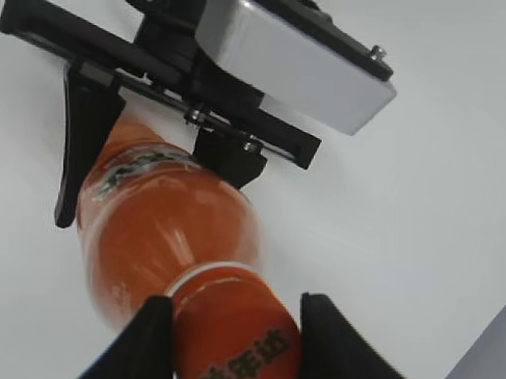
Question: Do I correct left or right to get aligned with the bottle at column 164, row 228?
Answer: left

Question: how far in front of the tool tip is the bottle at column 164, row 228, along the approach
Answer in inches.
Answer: 1.3 inches

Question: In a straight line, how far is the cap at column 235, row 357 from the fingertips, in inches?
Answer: 0.5 inches

